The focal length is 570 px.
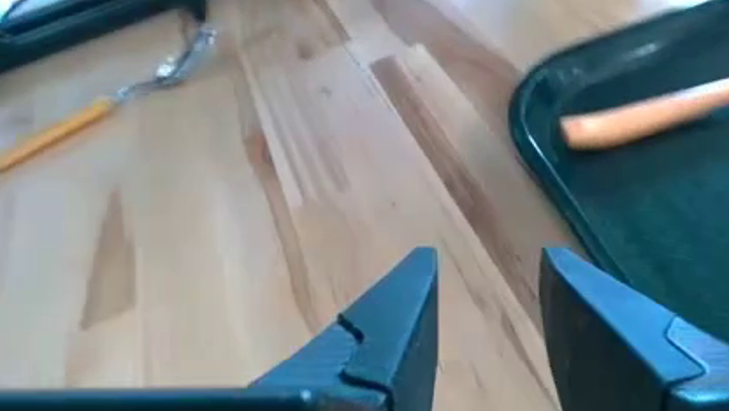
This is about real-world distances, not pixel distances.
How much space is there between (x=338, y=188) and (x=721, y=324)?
0.22 m

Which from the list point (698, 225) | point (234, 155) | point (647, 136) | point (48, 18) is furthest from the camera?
point (48, 18)

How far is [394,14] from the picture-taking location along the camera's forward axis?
0.47 metres

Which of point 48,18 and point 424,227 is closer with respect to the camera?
point 424,227

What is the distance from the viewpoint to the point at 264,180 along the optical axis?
375mm

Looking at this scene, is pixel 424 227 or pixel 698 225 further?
pixel 424 227

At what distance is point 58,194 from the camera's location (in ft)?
1.39

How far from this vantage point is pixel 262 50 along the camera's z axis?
1.592 ft

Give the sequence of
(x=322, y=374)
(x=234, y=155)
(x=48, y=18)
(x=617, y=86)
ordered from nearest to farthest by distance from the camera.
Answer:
(x=322, y=374), (x=617, y=86), (x=234, y=155), (x=48, y=18)

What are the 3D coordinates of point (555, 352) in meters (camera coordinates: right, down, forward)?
(0.031, 0.024, 0.092)

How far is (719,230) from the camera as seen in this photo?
0.841 feet

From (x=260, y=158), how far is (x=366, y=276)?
13.1 cm

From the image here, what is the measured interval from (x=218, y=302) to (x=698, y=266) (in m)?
0.24

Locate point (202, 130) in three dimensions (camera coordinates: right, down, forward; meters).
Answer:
(-0.115, -0.055, 0.429)

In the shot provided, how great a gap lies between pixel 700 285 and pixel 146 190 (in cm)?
33.8

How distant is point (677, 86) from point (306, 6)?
12.99 inches

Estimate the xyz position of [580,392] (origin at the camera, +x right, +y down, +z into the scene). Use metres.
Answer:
(0.031, 0.027, 0.080)

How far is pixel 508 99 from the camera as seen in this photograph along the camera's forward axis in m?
0.36

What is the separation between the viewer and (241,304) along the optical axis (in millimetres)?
313

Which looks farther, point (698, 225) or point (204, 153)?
point (204, 153)

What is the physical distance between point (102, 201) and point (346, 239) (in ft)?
0.61

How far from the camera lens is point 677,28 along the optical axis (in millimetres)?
333

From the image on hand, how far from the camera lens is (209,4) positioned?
1.873 feet
